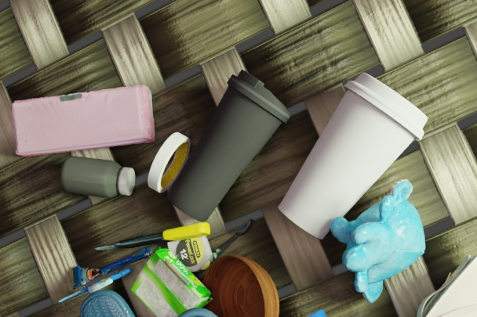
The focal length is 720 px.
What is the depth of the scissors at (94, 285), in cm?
111.6
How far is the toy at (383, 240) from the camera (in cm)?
99.7
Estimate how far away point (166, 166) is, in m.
1.083
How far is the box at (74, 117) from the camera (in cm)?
115.5
